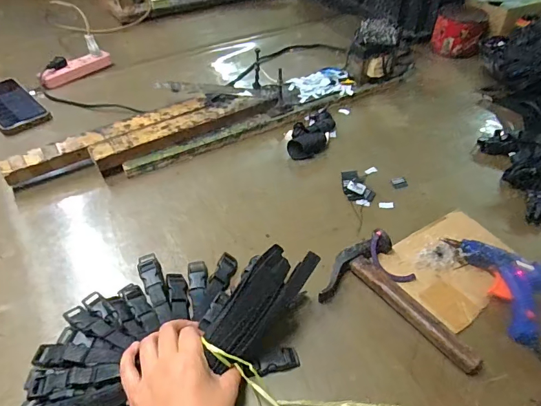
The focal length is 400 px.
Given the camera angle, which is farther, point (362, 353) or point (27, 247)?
point (27, 247)

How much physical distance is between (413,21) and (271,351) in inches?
33.62

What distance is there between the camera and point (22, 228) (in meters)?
0.544

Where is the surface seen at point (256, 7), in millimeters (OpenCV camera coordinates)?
(-40, -586, 1190)

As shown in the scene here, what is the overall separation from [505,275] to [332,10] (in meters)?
0.932

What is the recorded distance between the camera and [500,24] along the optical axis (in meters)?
0.895

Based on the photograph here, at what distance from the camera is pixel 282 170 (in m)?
0.639

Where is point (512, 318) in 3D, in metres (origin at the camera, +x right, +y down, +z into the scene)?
(0.277, 0.132, 0.446)

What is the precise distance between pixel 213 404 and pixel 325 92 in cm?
58.9

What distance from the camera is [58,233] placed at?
1.781 feet

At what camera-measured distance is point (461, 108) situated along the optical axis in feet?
2.455

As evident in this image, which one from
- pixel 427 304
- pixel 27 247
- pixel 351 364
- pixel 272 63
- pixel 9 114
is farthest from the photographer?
pixel 272 63

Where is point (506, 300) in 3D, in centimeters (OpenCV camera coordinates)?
(27.8, 11.4, 45.9)

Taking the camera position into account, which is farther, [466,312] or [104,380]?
[466,312]

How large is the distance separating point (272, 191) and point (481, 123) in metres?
0.409

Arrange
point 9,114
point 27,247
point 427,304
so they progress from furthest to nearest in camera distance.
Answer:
point 9,114, point 27,247, point 427,304

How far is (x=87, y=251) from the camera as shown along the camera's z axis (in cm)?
52.5

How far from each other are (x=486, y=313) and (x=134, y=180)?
1.698 ft

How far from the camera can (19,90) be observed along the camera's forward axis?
76.7cm

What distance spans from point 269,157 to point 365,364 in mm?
358

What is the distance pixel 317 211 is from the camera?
0.583m

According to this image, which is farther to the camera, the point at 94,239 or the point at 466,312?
the point at 94,239

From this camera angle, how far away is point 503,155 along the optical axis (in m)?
0.645
